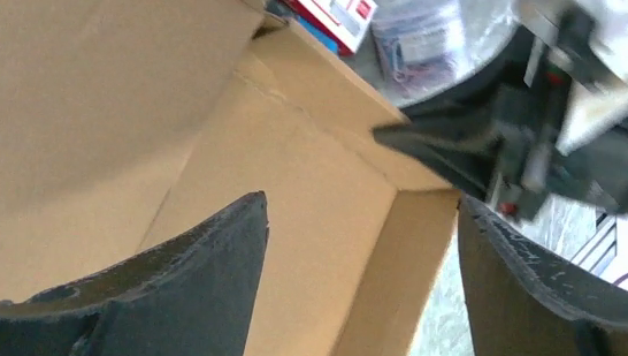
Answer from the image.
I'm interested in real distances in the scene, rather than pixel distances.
Prompt: How far is point [565, 164] away from point [411, 249]?
Response: Straight line: 6.2 inches.

Prompt: Point [411, 249] — depth?
Response: Somewhere near 13.5 inches.

Prompt: Give the 3D distance separating point [439, 182] and point [592, 192].
Response: My estimate is 4.9 inches.

